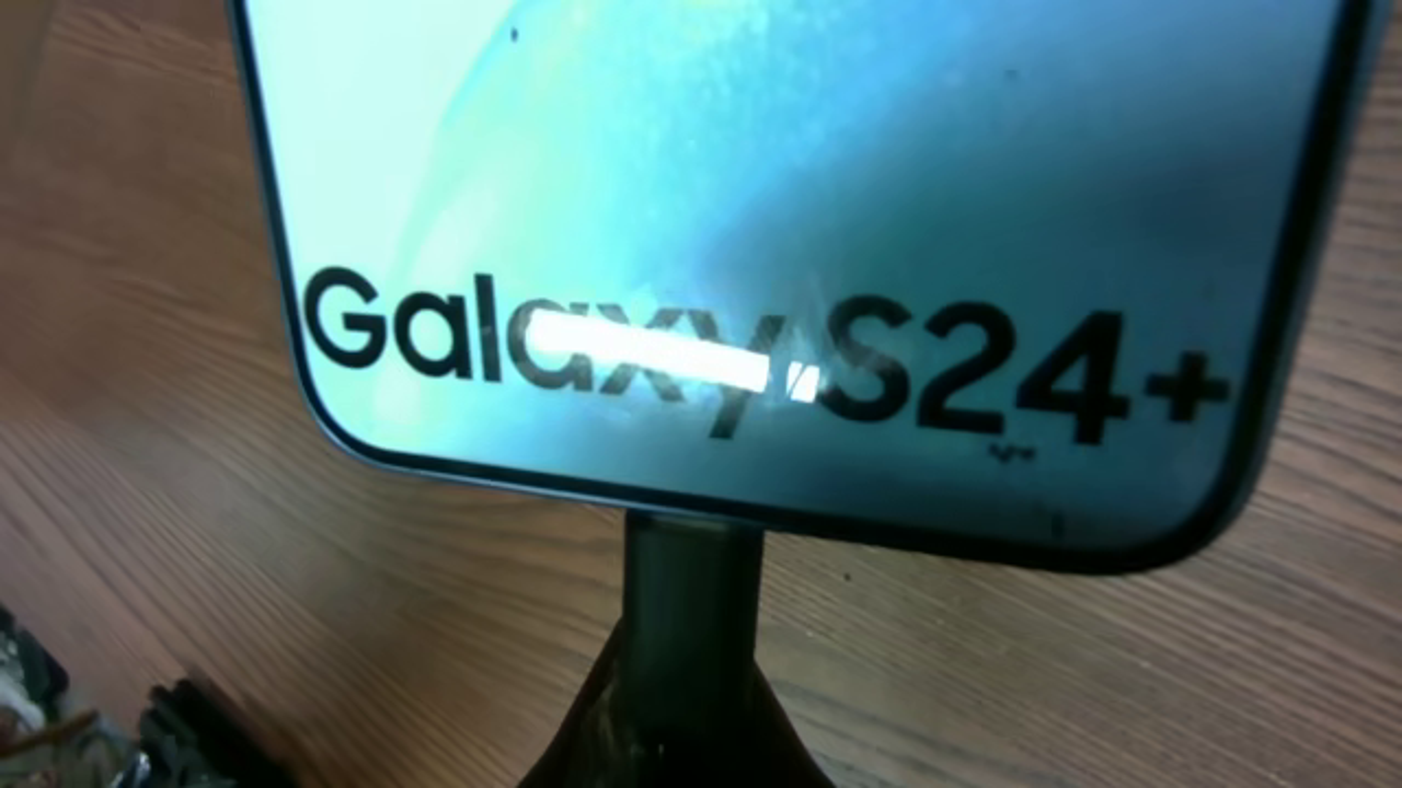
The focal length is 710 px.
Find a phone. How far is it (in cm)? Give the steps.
Location: (835, 270)
Edge pixels: (283, 285), (1308, 285)
Apparent size = 1308 - 283 = 1025 px
Real size ≈ 7.3 cm
Depth = focal length × real size / apparent size = 710 × 7.3 / 1025 = 5.1 cm
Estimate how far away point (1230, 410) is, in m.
0.046
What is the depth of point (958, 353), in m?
0.048
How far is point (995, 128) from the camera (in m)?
0.043
